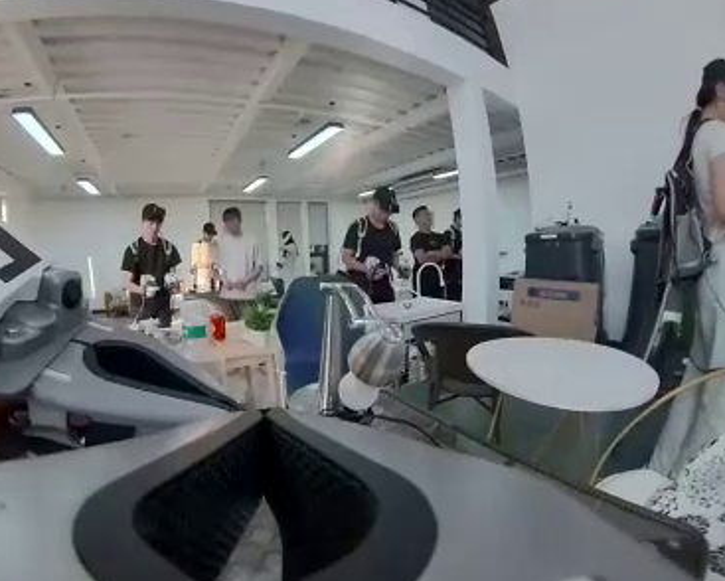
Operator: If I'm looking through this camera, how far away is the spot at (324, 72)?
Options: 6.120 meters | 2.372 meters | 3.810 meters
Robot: 2.372 meters
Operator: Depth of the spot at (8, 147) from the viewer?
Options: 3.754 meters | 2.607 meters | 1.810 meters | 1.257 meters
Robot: 1.810 meters
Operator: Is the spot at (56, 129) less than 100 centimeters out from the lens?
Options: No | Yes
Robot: No
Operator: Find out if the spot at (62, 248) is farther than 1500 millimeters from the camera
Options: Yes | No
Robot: Yes
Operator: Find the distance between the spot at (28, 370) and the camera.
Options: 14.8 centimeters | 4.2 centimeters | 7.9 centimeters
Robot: 7.9 centimeters
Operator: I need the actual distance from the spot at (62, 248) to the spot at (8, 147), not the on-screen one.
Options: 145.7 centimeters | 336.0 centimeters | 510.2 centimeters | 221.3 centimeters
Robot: 221.3 centimeters
